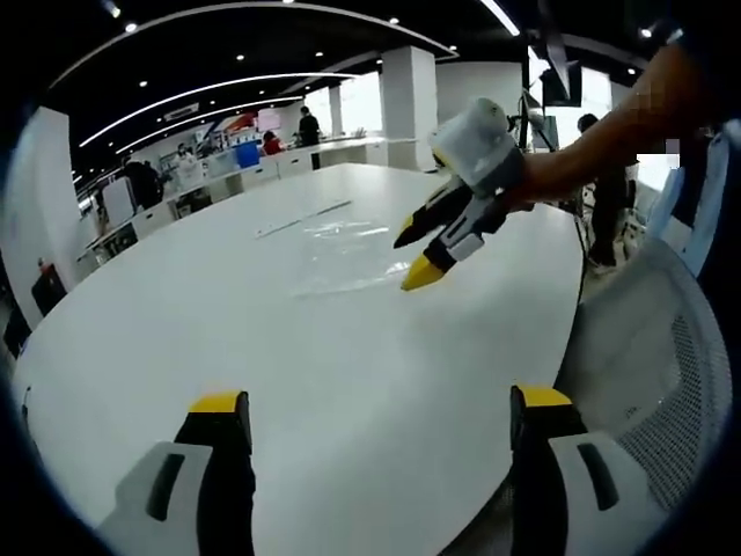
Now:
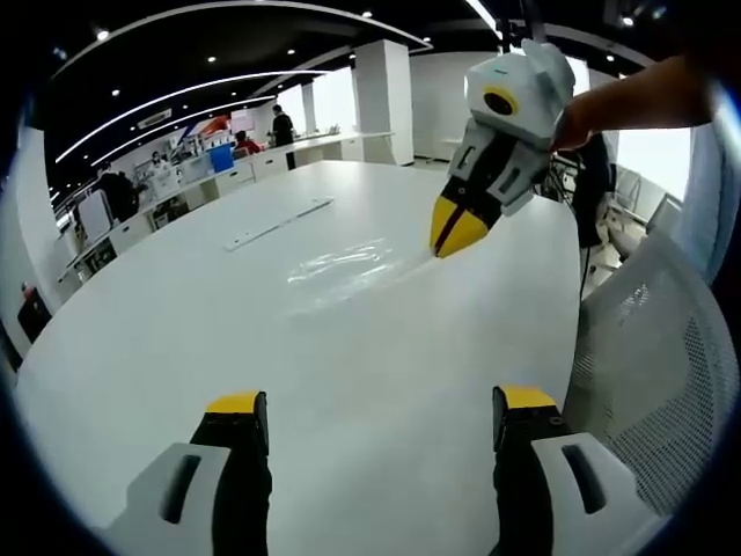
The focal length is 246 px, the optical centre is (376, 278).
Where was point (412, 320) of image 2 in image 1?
[413, 313]
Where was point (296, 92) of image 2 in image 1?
[324, 94]
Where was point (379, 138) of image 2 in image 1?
[403, 144]
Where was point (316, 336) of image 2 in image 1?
[324, 321]
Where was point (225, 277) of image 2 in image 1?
[245, 265]
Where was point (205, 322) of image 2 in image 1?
[223, 303]
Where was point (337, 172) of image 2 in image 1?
[359, 174]
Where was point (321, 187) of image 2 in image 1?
[342, 188]
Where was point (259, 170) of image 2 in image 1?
[285, 169]
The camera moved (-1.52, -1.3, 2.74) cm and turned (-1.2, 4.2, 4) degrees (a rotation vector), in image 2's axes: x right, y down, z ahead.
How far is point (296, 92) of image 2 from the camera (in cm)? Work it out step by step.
Match in image 1: (324, 94)
Lens distortion: too large to triangulate
Estimated depth ≈ 482.3 cm
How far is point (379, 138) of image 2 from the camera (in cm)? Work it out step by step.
Match in image 1: (403, 144)
Lens distortion: too large to triangulate
Estimated depth ≈ 365.2 cm
